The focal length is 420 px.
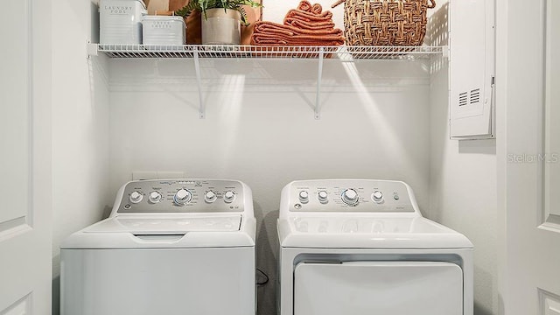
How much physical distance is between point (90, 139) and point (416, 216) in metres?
1.41

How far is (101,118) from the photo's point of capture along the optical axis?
193 cm

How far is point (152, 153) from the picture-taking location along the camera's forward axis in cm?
206

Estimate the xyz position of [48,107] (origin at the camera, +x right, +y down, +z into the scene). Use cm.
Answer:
(-62, -14, 114)

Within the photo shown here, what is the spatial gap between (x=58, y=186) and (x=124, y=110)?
61 cm

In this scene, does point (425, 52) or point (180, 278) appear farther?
point (425, 52)

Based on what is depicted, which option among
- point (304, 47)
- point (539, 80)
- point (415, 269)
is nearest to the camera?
point (539, 80)

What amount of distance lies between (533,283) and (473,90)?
0.75 meters

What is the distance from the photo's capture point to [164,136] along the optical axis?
2061 millimetres

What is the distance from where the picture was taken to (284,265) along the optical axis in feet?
4.34

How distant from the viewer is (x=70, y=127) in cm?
162

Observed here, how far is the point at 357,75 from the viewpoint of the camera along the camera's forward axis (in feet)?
6.85

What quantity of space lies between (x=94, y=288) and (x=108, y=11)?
1.14m

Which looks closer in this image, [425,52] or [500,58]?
[500,58]

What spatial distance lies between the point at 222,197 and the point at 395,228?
0.71 meters

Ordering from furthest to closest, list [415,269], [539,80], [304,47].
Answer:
[304,47] > [415,269] > [539,80]

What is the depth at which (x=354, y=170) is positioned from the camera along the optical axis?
2.09 m

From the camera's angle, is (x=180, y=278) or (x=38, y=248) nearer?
(x=38, y=248)

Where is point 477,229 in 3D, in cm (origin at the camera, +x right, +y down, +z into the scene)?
(76, 28, 164)

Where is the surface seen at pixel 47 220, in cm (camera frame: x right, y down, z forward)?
(-62, 17, 113)

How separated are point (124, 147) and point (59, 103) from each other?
0.53m

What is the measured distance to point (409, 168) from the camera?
210 centimetres

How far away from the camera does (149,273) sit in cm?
133
